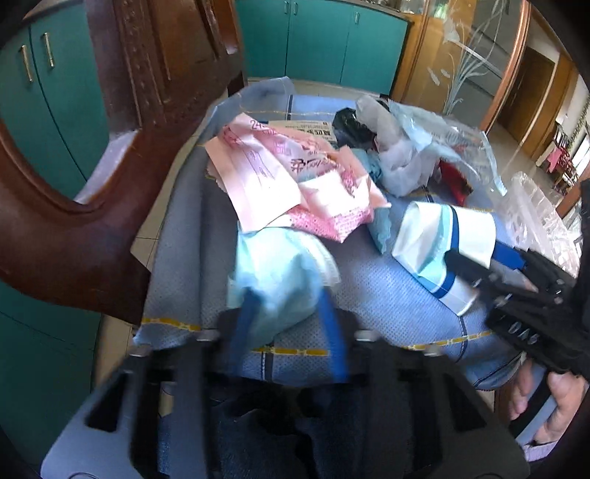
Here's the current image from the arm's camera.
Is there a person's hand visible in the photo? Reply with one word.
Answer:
Yes
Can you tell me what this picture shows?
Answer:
Crumpled wrappers and plastic packaging lie on a blue denim-like chair seat, with black grippers at the bottom and right and teal cabinets in the background.
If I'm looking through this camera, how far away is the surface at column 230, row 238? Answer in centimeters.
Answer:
17.8 cm
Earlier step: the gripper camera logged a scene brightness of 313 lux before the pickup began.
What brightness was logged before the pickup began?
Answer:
313 lux
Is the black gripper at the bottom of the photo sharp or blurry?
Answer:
Blurry
